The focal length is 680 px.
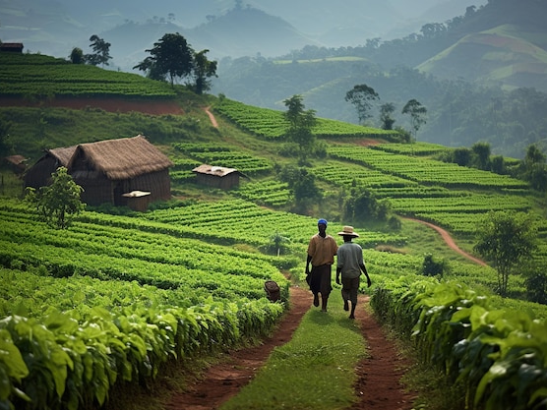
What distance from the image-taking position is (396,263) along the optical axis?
46018mm

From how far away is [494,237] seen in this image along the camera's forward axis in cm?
4815

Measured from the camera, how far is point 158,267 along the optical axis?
104 ft

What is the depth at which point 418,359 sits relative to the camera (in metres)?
12.0

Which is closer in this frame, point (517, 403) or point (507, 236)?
point (517, 403)

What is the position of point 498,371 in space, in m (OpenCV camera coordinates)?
(2.21, 1.64, 6.67)

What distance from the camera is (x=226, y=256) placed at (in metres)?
38.1

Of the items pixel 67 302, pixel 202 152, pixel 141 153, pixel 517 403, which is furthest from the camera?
pixel 202 152

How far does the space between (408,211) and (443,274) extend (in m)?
20.1

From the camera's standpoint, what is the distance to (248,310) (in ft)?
52.9

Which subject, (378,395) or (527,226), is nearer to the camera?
(378,395)

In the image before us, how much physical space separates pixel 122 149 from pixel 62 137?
55.4 ft

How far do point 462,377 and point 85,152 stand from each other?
5235cm

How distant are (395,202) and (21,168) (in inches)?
1447

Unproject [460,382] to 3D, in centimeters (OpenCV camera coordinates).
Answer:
(243, 231, 879)

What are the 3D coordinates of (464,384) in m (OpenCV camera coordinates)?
(2.43, 2.29, 8.61)

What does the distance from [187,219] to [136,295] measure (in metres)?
37.2

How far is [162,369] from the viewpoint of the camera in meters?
10.4

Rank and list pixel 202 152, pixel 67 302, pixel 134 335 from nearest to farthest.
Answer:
pixel 134 335 < pixel 67 302 < pixel 202 152

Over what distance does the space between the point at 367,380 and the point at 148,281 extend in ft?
63.4

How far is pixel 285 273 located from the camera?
3960 cm

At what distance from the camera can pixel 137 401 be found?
30.0 feet

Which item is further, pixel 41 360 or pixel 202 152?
pixel 202 152
